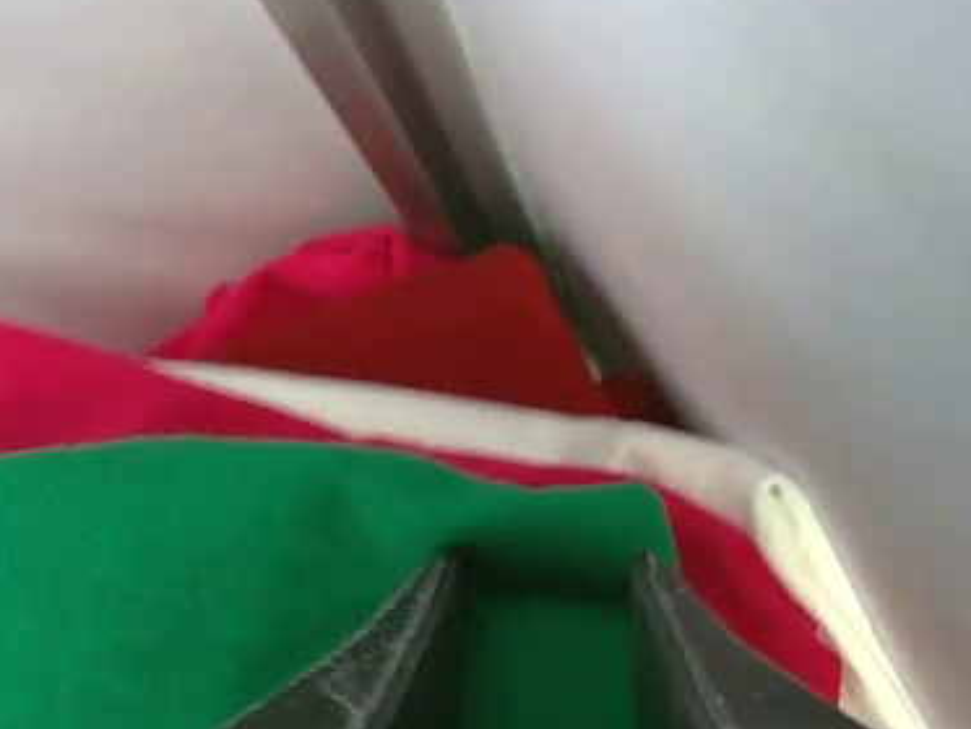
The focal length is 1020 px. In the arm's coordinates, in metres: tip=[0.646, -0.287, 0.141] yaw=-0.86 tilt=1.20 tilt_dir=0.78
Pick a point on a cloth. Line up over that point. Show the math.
Cloth: pixel (71, 610)
Spot straight below the gripper: (542, 586)
Offset right in the picture ≈ -0.057 m
Offset up in the picture ≈ -0.006 m
Picture right, in the arm's axes = (cos(yaw), sin(yaw)) = (cos(-0.86), sin(-0.86)) = (0.652, -0.758)
Picture up, in the arm's axes = (-sin(yaw), cos(yaw)) = (0.758, 0.652)
Move = offset right · picture right + offset up · picture up = -0.057 · (0.652, -0.758) + (-0.006) · (0.758, 0.652) = (-0.042, 0.039) m
New position = tip + move = (0.646, -0.287) + (-0.042, 0.039) = (0.604, -0.248) m
Distance to move = √((-0.042)² + 0.039²) = 0.057 m
Lined up to begin with (within 0.02 m)? 0.057 ≥ 0.02, so no
